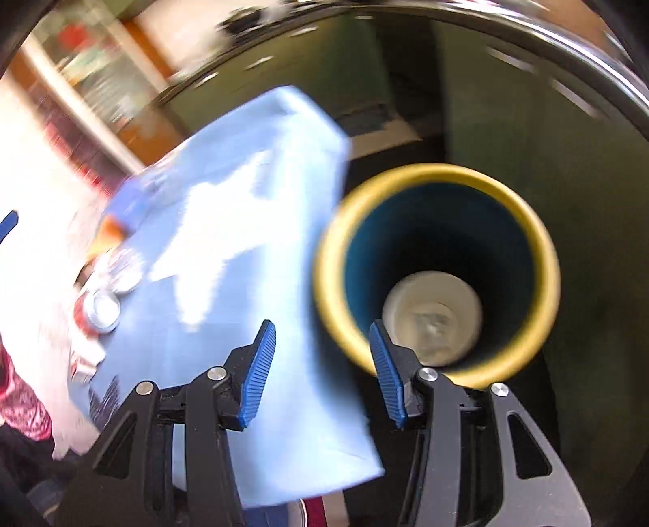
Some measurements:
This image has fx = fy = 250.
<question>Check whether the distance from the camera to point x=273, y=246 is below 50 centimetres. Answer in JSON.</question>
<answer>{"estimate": true}</answer>
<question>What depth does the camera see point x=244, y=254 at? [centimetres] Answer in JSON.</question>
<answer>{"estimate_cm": 22.4}</answer>
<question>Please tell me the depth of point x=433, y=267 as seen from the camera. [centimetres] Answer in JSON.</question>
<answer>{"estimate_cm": 32.4}</answer>
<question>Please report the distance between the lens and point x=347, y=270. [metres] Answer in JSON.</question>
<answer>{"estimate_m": 0.253}</answer>
